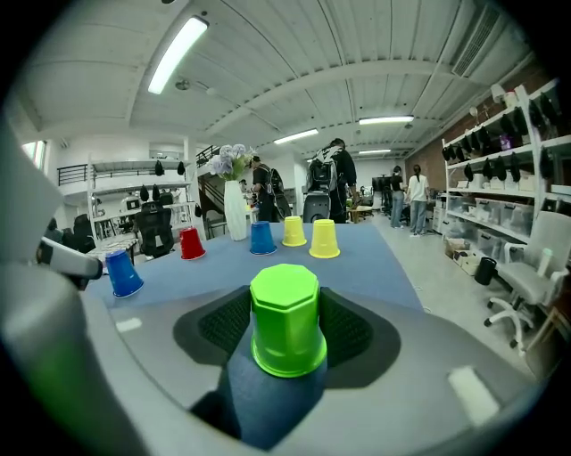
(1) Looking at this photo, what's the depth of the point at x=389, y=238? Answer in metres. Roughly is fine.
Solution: 2.42 metres
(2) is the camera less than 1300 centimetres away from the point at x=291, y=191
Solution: yes
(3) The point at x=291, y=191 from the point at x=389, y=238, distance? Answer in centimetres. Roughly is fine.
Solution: 386 centimetres
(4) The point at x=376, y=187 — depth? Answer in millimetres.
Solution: 5110 millimetres
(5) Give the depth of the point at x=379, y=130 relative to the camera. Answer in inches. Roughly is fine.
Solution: 126 inches
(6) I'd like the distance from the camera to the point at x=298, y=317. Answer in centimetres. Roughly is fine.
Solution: 7 centimetres
